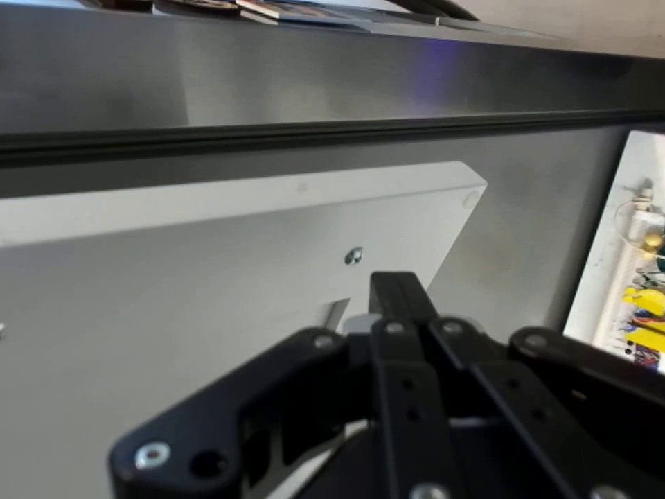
the fridge side panel at column 510, row 256 z-depth: 633 mm
farther one between the point at column 334, row 118 and the point at column 616, row 269: the point at column 616, row 269
camera range to the point at column 523, row 96: 512 mm
larger camera distance the point at column 547, row 86 or the point at column 463, row 80: the point at column 547, row 86
nearest to cam (the point at column 339, row 430|the point at column 451, row 430): the point at column 451, row 430
dist the point at column 463, row 80 to the point at column 523, row 96: 96 mm
